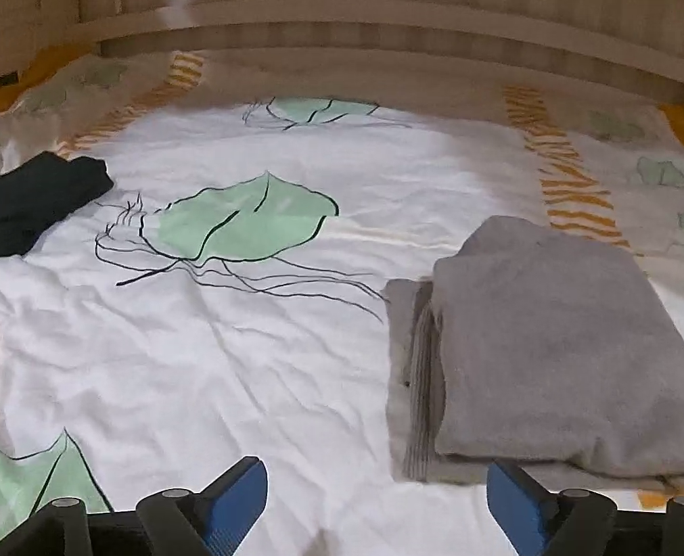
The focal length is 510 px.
Input: Which is farther from the spot the photo was taken from, pixel (113, 105) or pixel (608, 282)?
Output: pixel (113, 105)
Input: How much distance lies between pixel (679, 42) and pixel (626, 466), point to point? (Unit: centimeters)
Output: 124.9
Input: Order pixel (679, 42) and pixel (626, 466) by distance to the camera: which is closest?
Output: pixel (626, 466)
